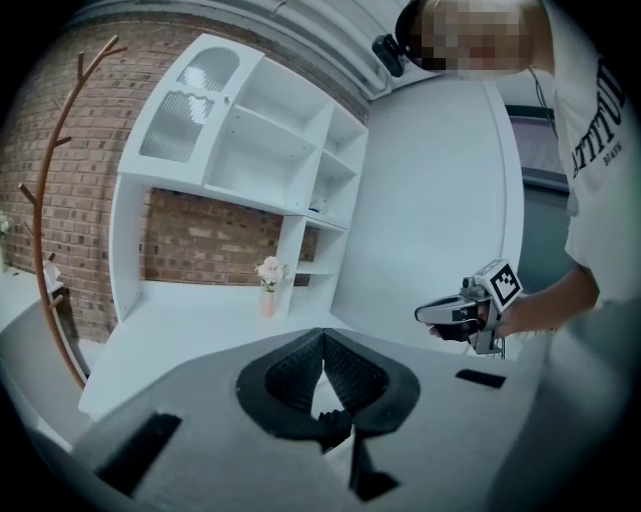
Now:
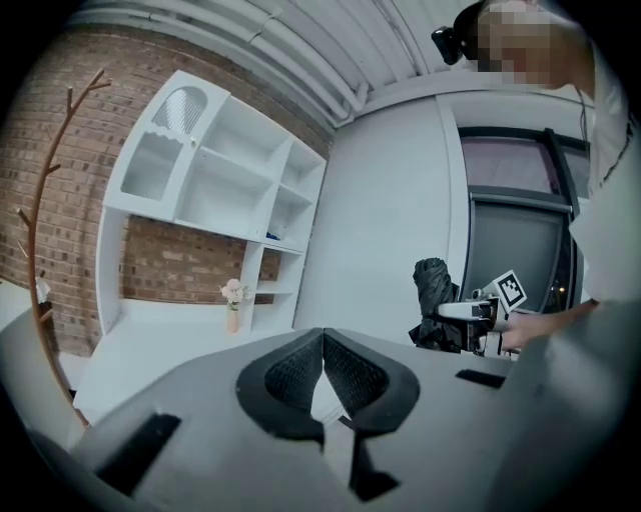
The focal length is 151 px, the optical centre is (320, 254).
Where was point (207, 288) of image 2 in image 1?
[239, 268]
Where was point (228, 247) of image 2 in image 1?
[262, 223]
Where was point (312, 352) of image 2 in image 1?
on the gripper
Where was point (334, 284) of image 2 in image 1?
[374, 267]
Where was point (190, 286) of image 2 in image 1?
[220, 266]
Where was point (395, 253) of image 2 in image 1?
[446, 234]
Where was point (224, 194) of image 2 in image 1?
[259, 163]
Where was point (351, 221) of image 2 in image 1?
[394, 198]
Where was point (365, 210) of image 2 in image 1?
[411, 186]
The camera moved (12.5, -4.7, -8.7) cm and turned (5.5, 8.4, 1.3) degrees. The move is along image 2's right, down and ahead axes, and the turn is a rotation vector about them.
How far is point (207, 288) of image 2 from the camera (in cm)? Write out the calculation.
In image 1: (239, 268)
Lens distortion: too large to triangulate
Depth by eye ≈ 80.1 cm
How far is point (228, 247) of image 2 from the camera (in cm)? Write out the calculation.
In image 1: (262, 223)
Lens distortion: too large to triangulate
Depth by eye ≈ 87.4 cm
